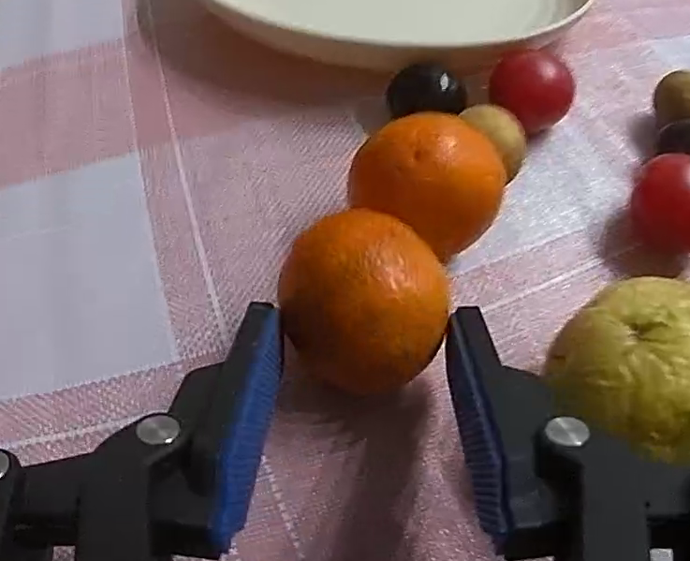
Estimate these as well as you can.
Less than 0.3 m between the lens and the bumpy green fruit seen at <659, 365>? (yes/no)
Yes.
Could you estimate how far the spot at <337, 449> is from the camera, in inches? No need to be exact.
About 6 in.
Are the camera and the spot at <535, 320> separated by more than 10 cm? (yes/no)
Yes.
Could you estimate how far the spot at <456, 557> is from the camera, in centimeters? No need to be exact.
About 14 cm.
